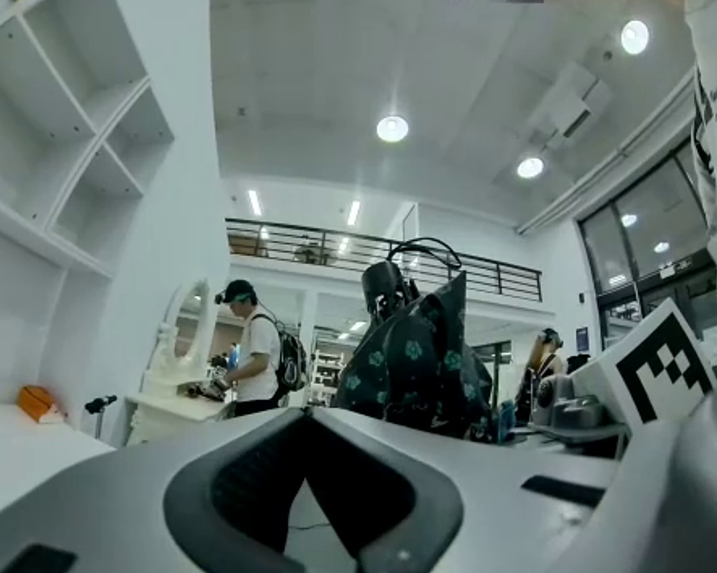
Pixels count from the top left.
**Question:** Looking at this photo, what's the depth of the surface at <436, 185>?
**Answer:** around 221.1 in

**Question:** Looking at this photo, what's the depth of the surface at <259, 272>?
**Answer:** around 162.0 in

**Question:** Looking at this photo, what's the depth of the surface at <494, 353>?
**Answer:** around 271.8 in

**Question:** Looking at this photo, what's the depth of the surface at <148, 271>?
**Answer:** around 39.6 in

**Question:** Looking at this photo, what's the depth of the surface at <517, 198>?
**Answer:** around 239.8 in

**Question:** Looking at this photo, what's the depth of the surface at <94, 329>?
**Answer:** around 19.0 in

